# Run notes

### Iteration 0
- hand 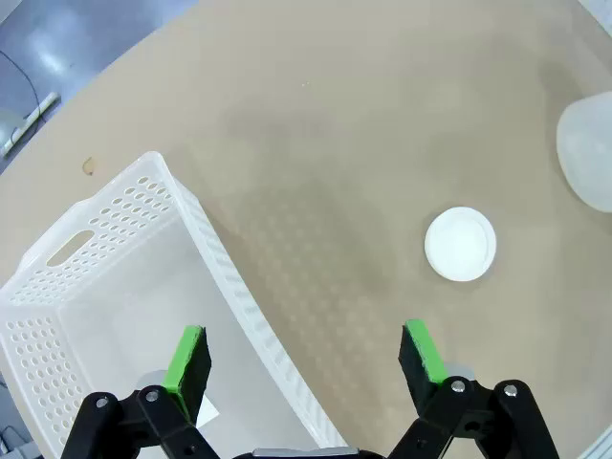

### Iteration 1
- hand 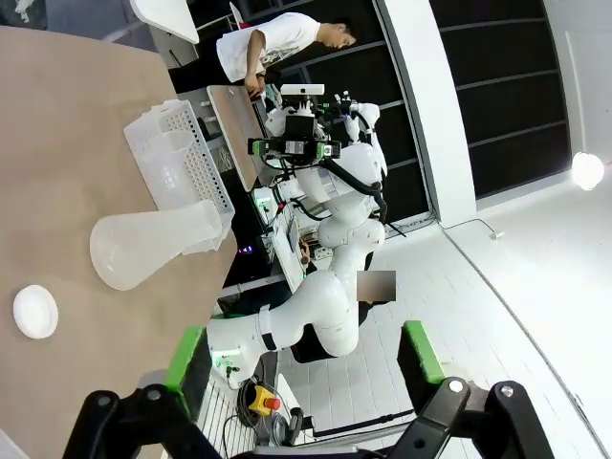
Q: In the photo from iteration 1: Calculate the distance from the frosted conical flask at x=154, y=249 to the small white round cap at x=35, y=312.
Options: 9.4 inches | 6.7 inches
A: 6.7 inches
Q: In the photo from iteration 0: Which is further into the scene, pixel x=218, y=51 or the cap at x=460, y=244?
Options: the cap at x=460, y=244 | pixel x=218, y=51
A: pixel x=218, y=51
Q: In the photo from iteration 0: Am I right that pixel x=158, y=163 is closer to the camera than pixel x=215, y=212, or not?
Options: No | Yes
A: Yes
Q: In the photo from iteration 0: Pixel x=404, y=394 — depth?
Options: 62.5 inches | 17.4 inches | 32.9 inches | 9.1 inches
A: 9.1 inches
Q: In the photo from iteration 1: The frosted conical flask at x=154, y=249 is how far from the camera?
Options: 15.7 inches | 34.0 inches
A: 15.7 inches
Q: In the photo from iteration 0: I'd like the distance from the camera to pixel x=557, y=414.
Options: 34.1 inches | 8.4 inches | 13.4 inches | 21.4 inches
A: 8.4 inches
